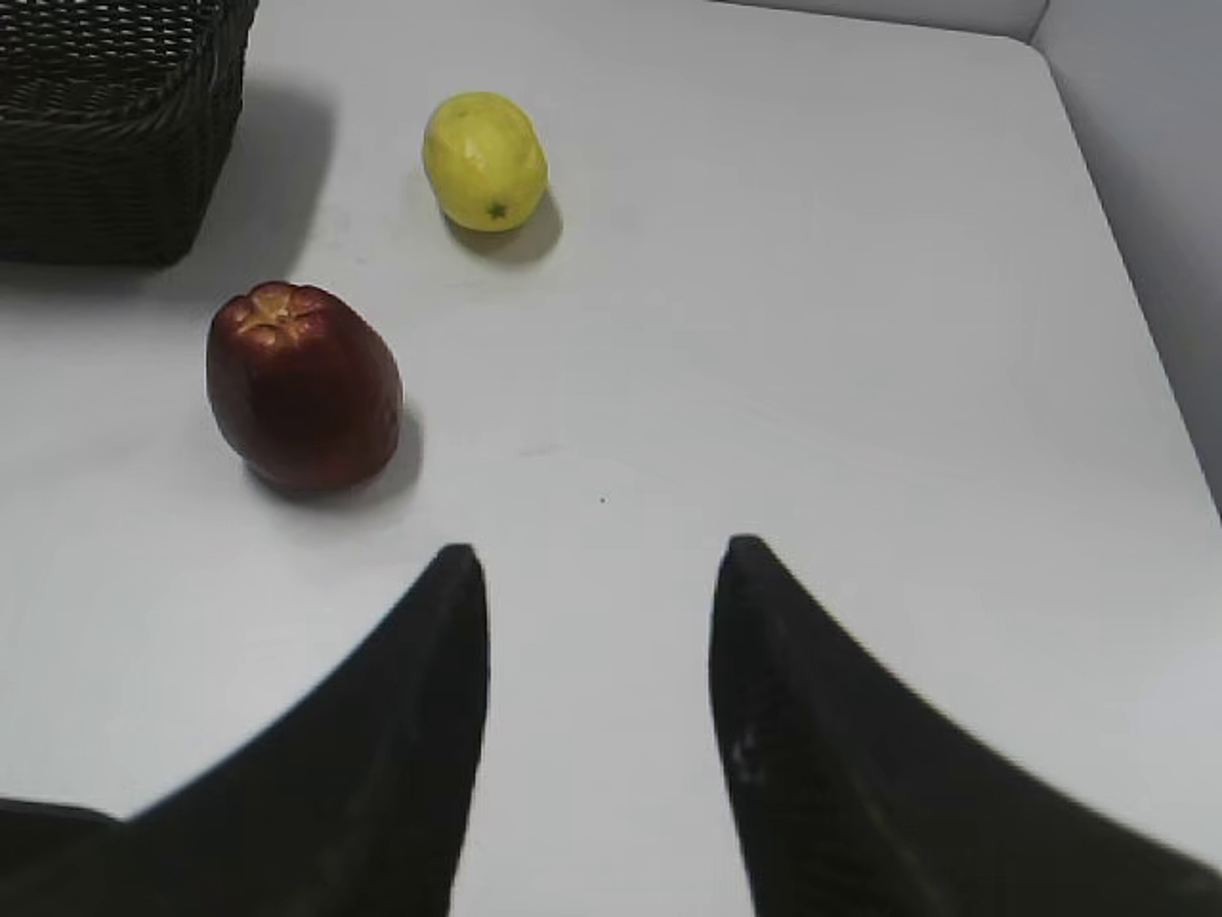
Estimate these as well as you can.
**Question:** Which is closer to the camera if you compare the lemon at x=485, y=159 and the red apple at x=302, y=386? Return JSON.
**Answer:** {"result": "red apple"}

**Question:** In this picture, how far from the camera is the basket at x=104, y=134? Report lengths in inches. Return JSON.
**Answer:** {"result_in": 16.3}

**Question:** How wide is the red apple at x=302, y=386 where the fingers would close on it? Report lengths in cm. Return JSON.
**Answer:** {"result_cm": 7.4}

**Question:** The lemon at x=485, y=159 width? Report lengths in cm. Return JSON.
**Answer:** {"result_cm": 6.2}

